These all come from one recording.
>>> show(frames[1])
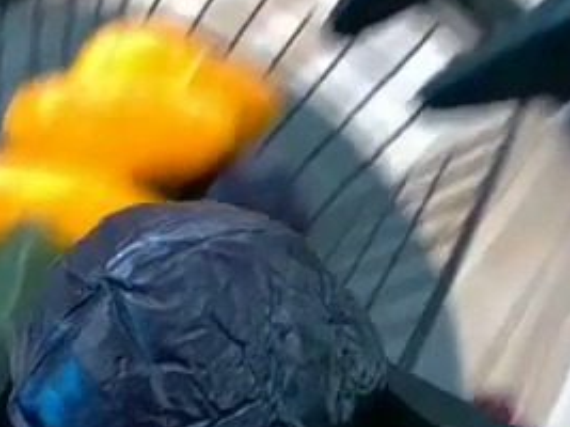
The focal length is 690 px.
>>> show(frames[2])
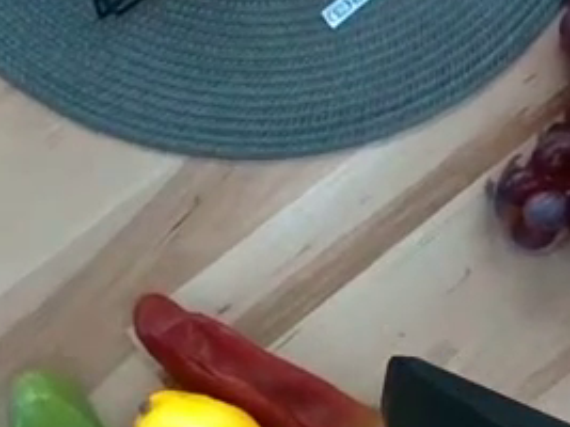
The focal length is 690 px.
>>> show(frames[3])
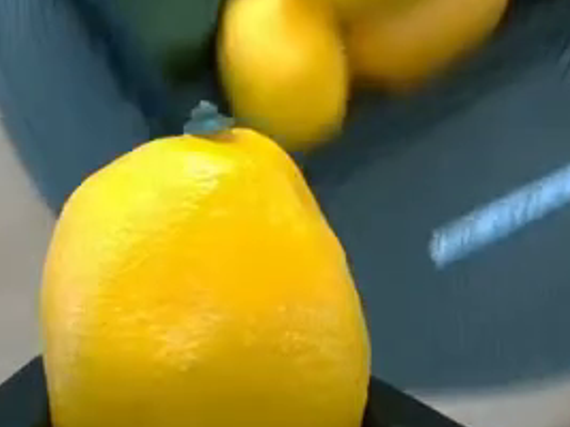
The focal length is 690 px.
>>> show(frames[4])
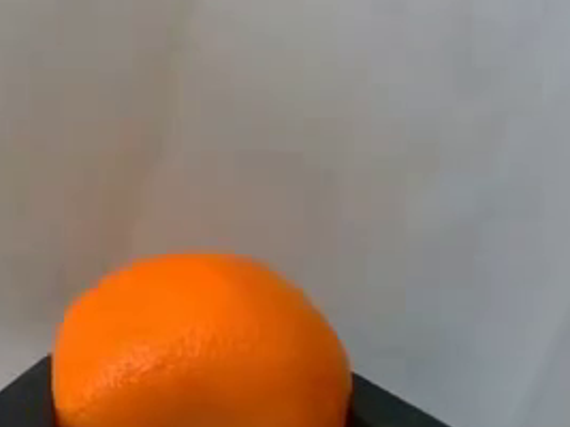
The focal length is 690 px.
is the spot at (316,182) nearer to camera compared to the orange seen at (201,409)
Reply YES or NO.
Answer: NO
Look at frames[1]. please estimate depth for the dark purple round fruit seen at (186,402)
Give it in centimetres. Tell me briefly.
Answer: It's roughly 7.6 centimeters from the lens.
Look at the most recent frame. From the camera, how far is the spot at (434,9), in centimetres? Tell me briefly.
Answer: The depth is 12.4 centimeters.
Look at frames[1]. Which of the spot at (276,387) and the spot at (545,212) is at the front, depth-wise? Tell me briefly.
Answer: Closer: the spot at (276,387)
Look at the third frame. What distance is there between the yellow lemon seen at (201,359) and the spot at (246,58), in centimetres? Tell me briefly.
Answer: It's about 19.1 centimeters.
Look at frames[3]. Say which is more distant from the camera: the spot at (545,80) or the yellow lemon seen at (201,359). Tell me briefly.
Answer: That would be the spot at (545,80).
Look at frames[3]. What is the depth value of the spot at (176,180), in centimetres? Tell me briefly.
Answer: I'd estimate 8.6 centimeters.
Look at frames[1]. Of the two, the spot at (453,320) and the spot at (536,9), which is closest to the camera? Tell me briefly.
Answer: The spot at (536,9) is in front.
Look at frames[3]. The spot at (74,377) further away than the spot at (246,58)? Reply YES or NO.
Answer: NO
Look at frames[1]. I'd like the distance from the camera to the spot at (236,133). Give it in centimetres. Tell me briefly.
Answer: Close to 35.7 centimeters.
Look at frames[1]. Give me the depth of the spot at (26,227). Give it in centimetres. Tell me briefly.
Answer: The camera is 27.4 centimeters from the spot at (26,227).
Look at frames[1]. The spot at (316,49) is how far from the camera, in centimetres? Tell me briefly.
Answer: It's roughly 52.9 centimeters from the lens.
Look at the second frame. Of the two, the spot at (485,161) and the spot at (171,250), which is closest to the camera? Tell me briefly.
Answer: The spot at (171,250), by the look of it.
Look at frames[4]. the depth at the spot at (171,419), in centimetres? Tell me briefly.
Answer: Roughly 7.8 centimeters from the viewpoint.
